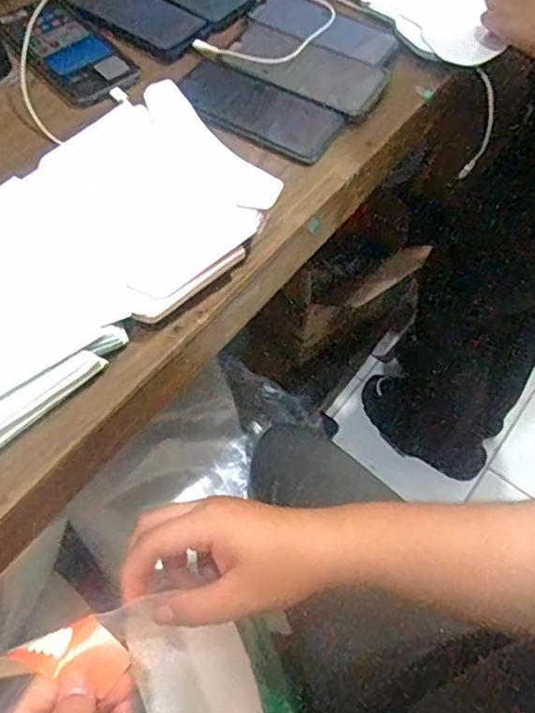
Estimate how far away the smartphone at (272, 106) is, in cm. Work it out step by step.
Edge pixels: (182, 79), (331, 144)
Actual size across the view: about 15.6 cm
Apparent size = sqrt((331 - 182)^2 + (144 - 79)^2) = 163 px
Focal length: about 620 px
Distance from the camera = focal length * actual size / apparent size = 620 * 15.6 / 163 = 59.3 cm
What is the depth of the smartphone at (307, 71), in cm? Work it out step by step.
Edge pixels: (240, 37), (379, 99)
Actual size across the view: about 15.5 cm
Apparent size = sqrt((379 - 240)^2 + (99 - 37)^2) = 152 px
Distance from the camera = focal length * actual size / apparent size = 620 * 15.5 / 152 = 63.2 cm
